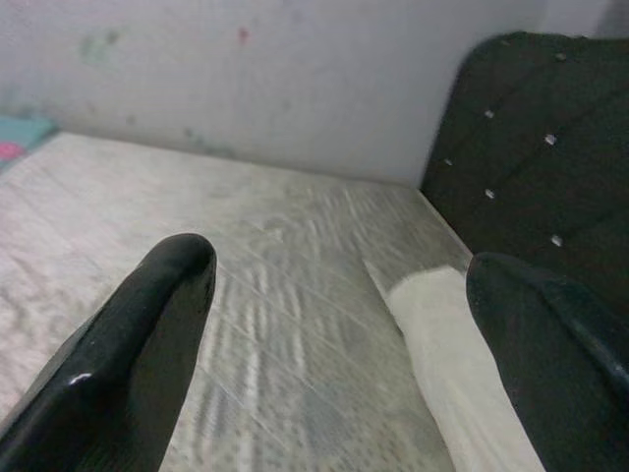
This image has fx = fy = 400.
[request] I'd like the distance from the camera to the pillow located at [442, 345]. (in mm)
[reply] The pillow located at [442, 345] lies at roughly 595 mm from the camera.
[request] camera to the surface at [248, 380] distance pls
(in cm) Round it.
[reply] The distance from the camera to the surface at [248, 380] is 58 cm.
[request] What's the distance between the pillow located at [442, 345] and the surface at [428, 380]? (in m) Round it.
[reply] The distance separating the pillow located at [442, 345] and the surface at [428, 380] is roughly 0.05 m.
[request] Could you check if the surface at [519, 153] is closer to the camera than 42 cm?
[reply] No
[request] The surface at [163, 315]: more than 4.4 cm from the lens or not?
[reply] Yes
